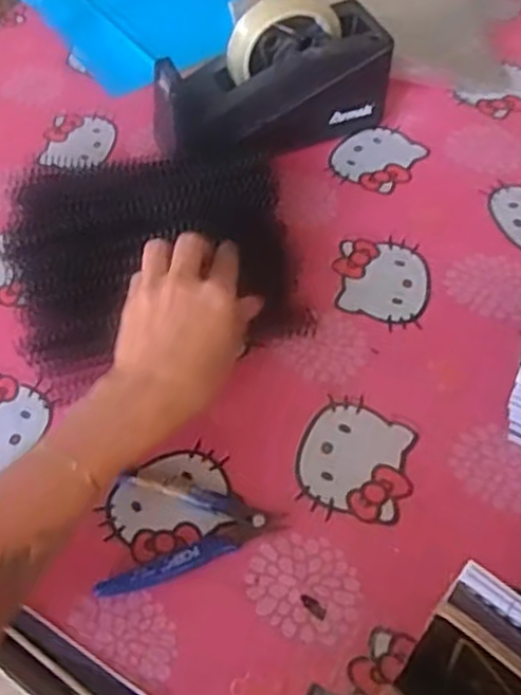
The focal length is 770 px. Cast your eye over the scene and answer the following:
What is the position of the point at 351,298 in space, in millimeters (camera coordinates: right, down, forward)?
(69, -38, 611)

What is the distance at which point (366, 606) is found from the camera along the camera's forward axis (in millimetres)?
478

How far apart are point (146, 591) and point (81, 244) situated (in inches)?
10.51

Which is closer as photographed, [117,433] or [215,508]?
[117,433]

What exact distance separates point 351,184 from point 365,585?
0.351 m

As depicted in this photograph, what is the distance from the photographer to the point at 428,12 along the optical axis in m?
0.817

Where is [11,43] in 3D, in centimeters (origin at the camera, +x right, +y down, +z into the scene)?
(-27.6, -33.7, 81.8)

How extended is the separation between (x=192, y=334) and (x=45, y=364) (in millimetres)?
150

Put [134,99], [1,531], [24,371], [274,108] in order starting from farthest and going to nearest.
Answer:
[134,99] → [274,108] → [24,371] → [1,531]

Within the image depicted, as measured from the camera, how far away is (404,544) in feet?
1.643

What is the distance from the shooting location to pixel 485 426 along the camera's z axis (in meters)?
0.551

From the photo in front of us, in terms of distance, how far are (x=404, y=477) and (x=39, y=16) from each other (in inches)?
26.01

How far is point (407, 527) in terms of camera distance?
507mm

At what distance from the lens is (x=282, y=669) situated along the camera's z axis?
0.460 meters

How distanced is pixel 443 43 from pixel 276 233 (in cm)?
32.8

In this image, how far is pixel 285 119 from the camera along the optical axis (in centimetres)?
67.4

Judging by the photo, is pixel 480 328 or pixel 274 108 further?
pixel 274 108

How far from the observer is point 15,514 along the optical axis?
1.354 ft

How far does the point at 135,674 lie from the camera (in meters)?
0.453

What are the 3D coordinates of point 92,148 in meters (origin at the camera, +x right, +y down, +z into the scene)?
(-0.161, -0.191, 0.722)

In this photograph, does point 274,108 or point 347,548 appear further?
point 274,108

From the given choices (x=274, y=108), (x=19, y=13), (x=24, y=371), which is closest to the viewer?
(x=24, y=371)

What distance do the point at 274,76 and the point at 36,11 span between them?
37.4cm
